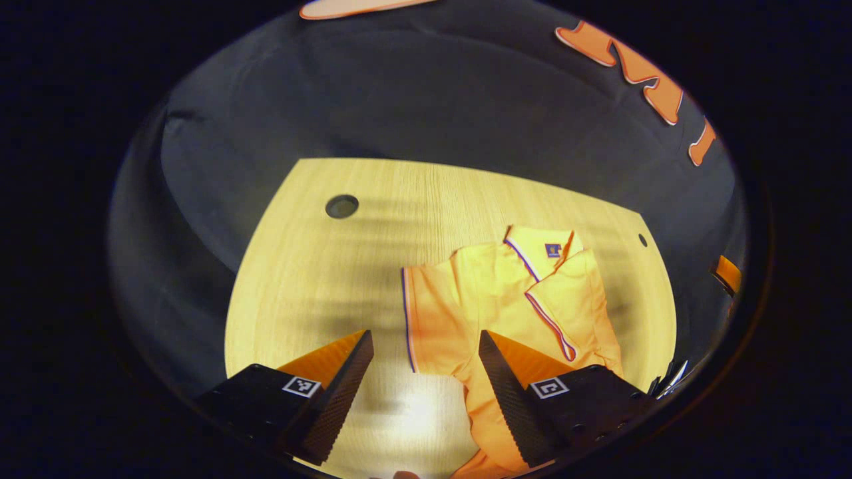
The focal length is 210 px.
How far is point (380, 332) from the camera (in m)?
0.240
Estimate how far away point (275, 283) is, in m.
0.247
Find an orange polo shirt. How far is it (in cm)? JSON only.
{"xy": [516, 287], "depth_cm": 28.0}
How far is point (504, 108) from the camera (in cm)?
26.0
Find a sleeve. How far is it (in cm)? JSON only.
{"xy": [439, 285], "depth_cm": 27.8}
